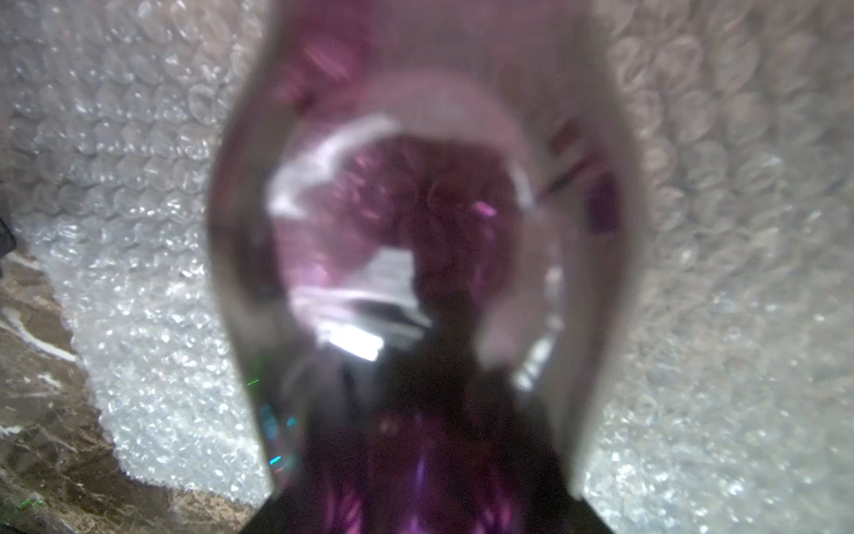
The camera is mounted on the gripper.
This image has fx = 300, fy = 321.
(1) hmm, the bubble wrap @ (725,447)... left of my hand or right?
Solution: That's right.
